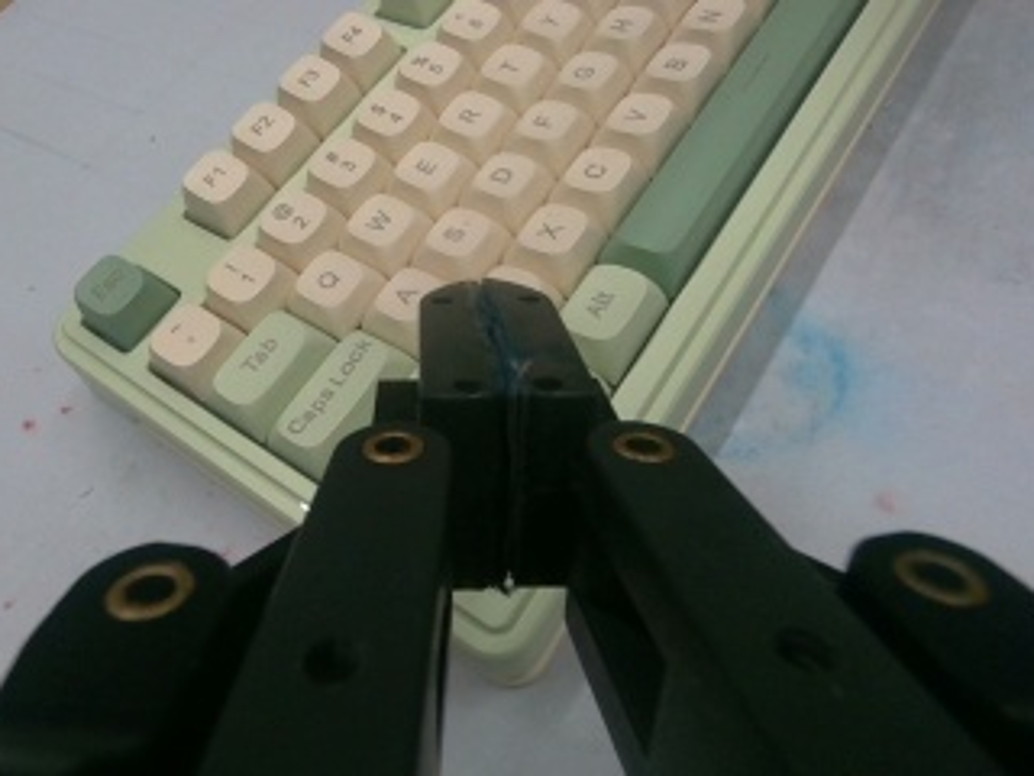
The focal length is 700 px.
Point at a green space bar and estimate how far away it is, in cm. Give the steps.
Pixel: (657, 244)
Endpoints: (701, 111), (766, 153)
Size in the image = √((766 − 701)² + (153 − 111)²) = 77 px
Physical size ≈ 1.7 cm
Distance = focal length × physical size / size in the image = 700 × 1.7 / 77 = 15.5 cm
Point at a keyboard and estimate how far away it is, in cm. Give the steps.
Pixel: (583, 150)
Endpoints: (56, 330), (859, 131)
Size in the image = √((859 − 56)² + (330 − 131)²) = 827 px
Physical size ≈ 20.2 cm
Distance = focal length × physical size / size in the image = 700 × 20.2 / 827 = 17.1 cm
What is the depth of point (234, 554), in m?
0.164
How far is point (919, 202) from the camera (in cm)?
16.6
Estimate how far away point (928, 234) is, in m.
0.161
